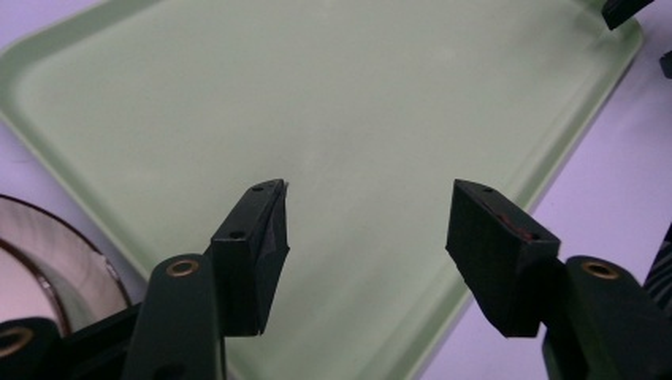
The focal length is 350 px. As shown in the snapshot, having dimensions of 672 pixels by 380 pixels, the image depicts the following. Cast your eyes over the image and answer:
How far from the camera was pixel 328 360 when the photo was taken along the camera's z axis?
15.5 centimetres

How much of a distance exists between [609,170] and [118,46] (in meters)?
0.322

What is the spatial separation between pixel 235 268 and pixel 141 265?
10.3 centimetres

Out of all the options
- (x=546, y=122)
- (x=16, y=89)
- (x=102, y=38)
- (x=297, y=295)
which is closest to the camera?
(x=297, y=295)

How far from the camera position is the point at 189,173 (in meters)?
0.181

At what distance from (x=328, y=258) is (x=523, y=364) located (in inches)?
4.24

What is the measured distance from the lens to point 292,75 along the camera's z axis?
0.712 feet

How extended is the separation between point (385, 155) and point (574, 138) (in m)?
0.124

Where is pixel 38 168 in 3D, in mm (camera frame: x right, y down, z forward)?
(-150, -11, 172)

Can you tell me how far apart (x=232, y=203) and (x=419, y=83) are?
144 millimetres

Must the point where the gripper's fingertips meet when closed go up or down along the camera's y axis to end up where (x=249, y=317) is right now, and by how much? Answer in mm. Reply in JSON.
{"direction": "down", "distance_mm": 21}

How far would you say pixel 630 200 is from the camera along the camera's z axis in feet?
0.716

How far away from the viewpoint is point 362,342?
0.524 feet

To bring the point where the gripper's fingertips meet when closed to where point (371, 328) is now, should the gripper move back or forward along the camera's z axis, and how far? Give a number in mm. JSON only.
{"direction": "forward", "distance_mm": 49}

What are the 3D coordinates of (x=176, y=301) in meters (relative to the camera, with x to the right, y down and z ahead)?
(-0.028, 0.020, 0.061)

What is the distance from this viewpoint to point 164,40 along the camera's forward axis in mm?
214

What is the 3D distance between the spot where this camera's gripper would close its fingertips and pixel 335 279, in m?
0.068

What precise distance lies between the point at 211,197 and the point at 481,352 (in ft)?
0.507

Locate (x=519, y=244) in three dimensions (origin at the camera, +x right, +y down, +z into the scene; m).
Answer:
(0.038, 0.011, 0.071)

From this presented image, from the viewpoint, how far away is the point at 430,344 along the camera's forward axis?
6.19 inches

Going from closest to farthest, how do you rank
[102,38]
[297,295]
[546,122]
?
1. [297,295]
2. [102,38]
3. [546,122]

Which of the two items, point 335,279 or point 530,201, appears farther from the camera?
point 530,201

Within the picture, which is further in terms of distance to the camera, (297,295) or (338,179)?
(338,179)

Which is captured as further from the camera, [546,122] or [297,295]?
[546,122]

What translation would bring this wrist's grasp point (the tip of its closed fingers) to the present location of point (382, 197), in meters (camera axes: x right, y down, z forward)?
(0.016, -0.004, 0.078)

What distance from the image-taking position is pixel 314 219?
0.593 feet

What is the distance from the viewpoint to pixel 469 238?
90 mm
